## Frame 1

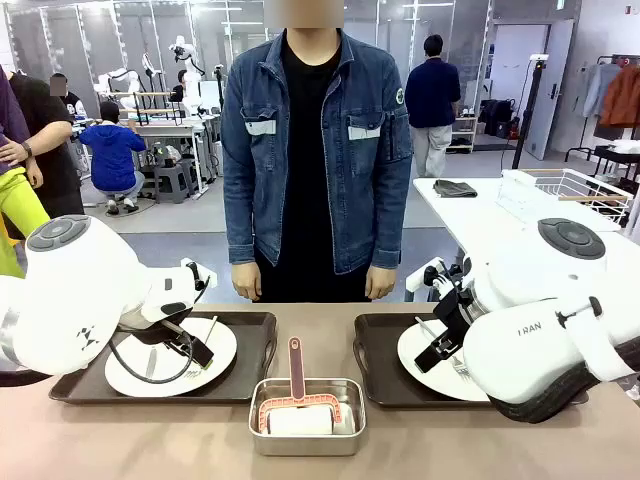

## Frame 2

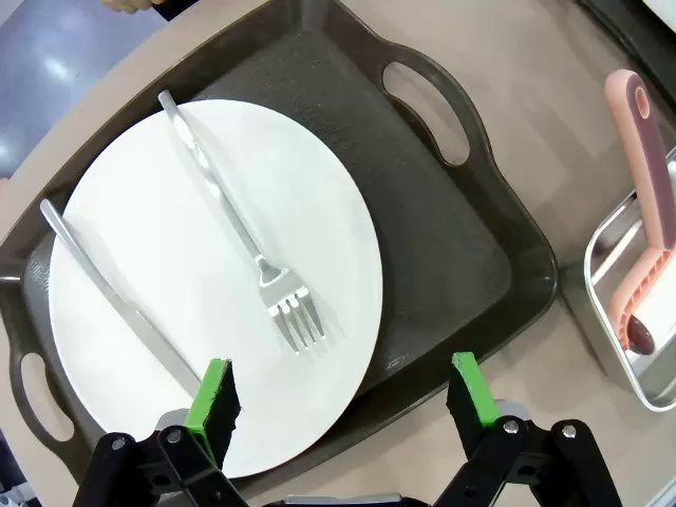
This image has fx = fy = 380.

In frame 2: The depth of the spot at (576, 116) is 0.23 m.
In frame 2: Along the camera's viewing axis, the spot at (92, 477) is 0.07 m out.
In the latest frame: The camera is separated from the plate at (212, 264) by 0.24 m.
